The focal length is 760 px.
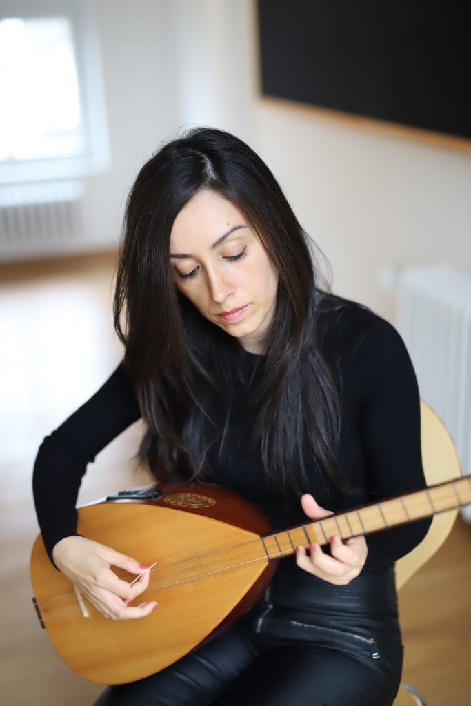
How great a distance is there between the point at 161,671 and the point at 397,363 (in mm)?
558

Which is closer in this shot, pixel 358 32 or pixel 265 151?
pixel 358 32

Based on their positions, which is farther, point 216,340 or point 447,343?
point 447,343

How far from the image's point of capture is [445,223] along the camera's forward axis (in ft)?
7.73

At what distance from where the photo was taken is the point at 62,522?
1.21m

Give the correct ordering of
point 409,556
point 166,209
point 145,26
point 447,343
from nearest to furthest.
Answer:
point 166,209, point 409,556, point 447,343, point 145,26

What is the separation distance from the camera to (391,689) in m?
1.07

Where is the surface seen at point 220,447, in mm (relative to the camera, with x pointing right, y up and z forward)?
(-25, -153, 1239)

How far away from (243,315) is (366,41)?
1738mm

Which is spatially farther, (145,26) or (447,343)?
(145,26)

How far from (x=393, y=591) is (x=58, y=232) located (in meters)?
4.46

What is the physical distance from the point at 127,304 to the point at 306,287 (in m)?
0.27

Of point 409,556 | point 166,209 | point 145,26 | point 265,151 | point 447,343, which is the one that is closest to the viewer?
point 166,209

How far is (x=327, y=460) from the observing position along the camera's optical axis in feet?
3.71

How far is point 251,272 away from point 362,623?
53cm

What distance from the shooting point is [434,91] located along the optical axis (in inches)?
84.4

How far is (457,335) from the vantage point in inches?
77.7

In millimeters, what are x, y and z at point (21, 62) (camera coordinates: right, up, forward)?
(-1434, 1943, 5102)

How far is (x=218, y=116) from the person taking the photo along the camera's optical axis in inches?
173

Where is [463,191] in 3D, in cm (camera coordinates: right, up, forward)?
(68, 48, 226)

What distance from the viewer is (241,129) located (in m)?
4.03

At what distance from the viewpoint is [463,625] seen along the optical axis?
177cm

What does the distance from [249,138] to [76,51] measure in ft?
6.39
